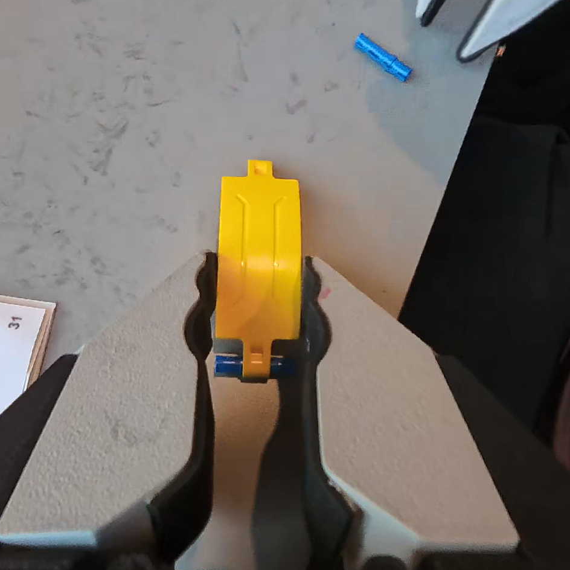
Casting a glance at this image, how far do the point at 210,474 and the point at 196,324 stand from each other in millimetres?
34

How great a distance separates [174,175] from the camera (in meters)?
0.163

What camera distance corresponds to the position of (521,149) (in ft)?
0.978

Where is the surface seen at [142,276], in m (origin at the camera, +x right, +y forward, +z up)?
(-0.045, 0.150, 0.002)

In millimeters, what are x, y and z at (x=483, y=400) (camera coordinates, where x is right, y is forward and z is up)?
(34, 86, -20)

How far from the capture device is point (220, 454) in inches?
5.37

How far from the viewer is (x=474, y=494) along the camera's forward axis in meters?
0.069

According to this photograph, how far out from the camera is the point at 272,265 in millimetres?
140

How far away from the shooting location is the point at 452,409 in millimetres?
83

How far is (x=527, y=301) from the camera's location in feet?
0.869

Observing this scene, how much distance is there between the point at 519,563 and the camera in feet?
0.200

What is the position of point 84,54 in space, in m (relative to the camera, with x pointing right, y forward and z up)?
(-0.072, 0.173, 0.081)

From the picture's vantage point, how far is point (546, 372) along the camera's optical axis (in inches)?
10.10
